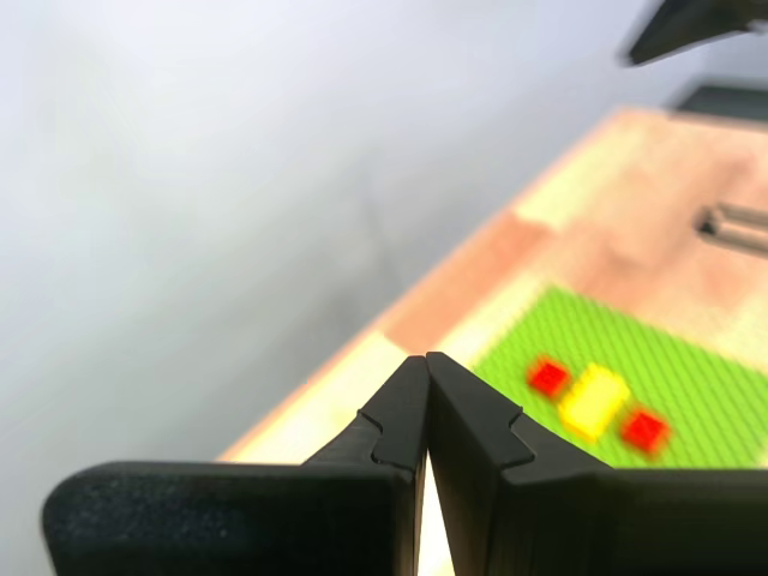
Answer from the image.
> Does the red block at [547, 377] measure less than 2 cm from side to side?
No.
